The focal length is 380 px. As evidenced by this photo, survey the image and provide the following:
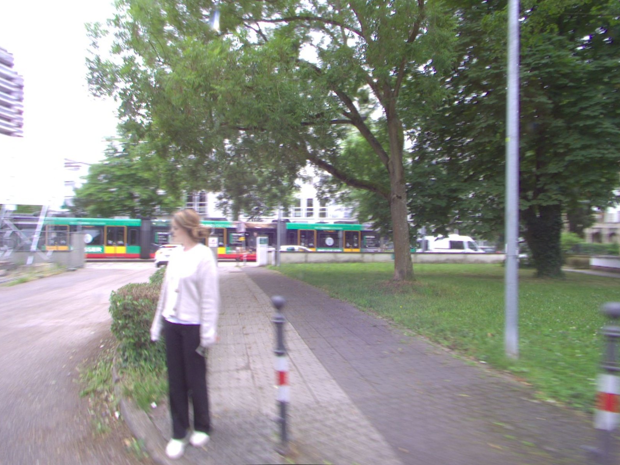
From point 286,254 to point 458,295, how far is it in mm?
15138

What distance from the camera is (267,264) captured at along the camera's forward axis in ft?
77.2

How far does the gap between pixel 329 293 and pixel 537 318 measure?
180 inches

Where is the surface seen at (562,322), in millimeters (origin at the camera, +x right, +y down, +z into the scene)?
(4060, 1404, 6366)

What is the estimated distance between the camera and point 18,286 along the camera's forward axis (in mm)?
12822

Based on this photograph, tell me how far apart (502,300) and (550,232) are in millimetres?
7834

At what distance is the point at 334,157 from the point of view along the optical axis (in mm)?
13198

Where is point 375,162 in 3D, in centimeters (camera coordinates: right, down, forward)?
(327, -339, 1942)

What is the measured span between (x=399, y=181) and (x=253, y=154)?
423 centimetres

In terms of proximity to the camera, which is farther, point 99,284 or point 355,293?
point 99,284

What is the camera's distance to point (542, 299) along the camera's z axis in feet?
29.6

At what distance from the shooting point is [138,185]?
3762cm

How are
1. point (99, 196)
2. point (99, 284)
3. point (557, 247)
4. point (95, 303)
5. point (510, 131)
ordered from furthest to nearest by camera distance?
point (99, 196) → point (557, 247) → point (99, 284) → point (95, 303) → point (510, 131)

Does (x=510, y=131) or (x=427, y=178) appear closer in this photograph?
(x=510, y=131)

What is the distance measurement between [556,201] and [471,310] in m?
7.38

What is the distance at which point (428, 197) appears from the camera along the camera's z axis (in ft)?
52.0

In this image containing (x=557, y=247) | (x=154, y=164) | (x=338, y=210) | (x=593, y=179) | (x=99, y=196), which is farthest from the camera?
(x=338, y=210)

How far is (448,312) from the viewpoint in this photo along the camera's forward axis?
7.16 metres

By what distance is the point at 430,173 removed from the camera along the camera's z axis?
15.2 meters

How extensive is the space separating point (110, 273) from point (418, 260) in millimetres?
18930

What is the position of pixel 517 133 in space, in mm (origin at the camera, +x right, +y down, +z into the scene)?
(2251, -1042, 4314)

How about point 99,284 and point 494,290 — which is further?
point 99,284

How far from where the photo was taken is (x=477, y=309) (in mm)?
7512
